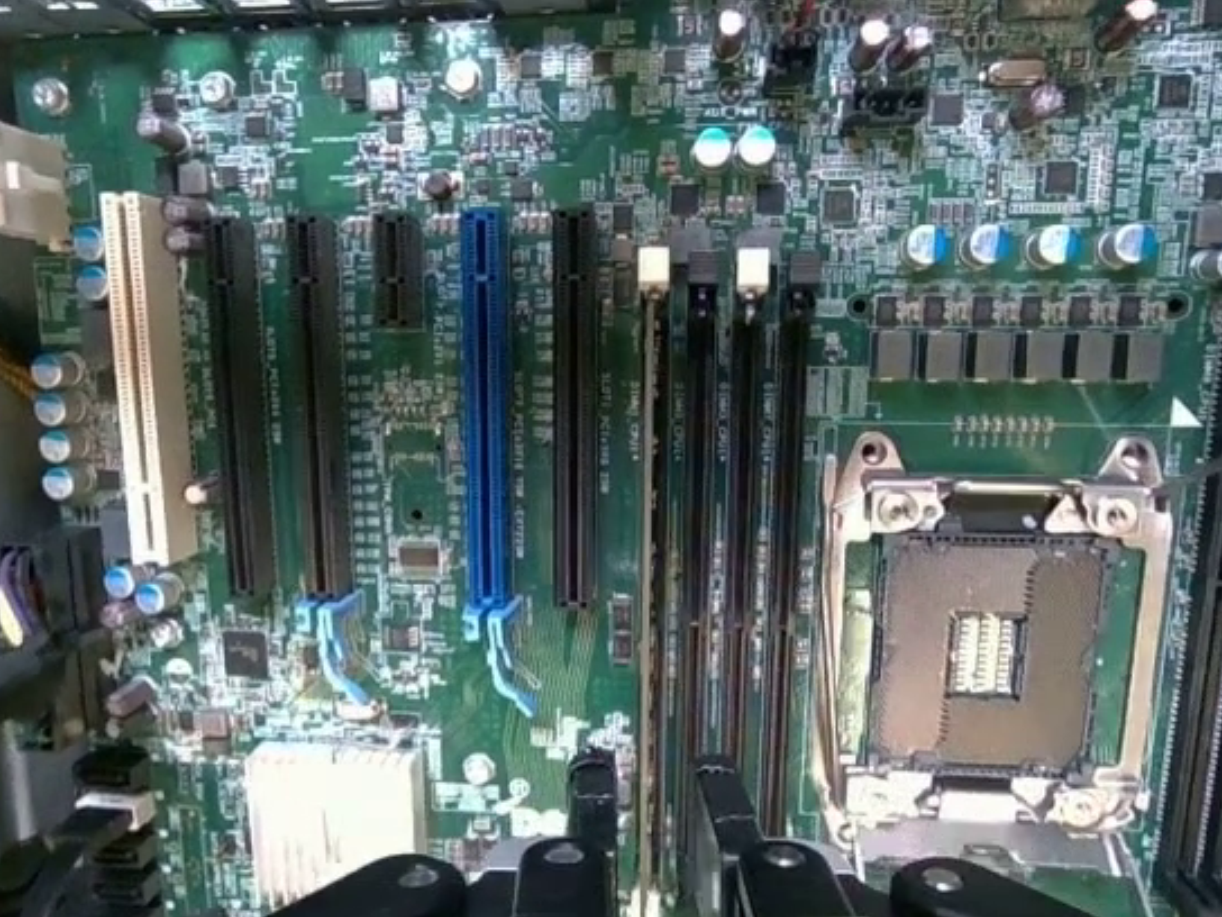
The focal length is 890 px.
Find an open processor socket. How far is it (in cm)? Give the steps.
Location: (993, 646)
Opposite edges: (983, 838), (999, 477)
Size in the image = sqrt((999 - 983)**2 + (838 - 477)**2) = 361 px
Physical size ~ 8.5 cm
Distance = focal length * physical size / size in the image = 890 * 8.5 / 361 = 21.0 cm
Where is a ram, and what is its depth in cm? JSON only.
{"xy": [652, 603], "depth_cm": 21.1}
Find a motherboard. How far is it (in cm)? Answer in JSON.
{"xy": [398, 457], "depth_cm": 21.4}
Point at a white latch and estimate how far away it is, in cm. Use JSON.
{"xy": [652, 266], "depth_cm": 18.2}
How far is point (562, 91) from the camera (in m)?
0.195
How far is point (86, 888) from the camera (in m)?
0.239
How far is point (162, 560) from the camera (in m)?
0.210
